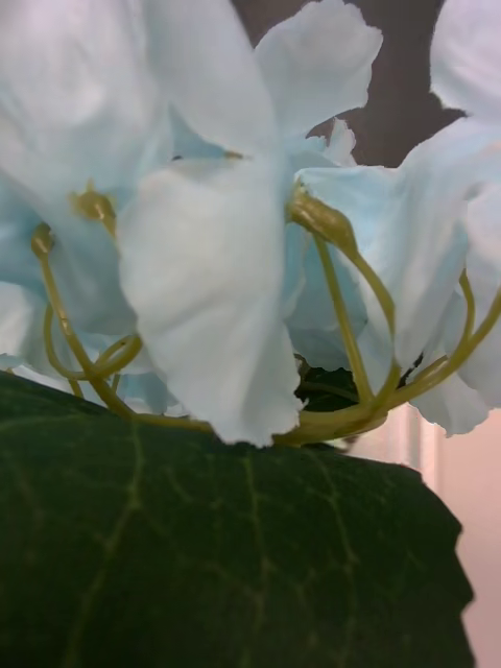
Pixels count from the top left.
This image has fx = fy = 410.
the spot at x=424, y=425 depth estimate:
37.0cm
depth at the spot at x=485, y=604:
33.6cm
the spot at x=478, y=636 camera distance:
33.3cm
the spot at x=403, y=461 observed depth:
36.4cm
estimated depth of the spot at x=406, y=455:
36.5cm
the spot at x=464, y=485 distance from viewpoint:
35.8cm
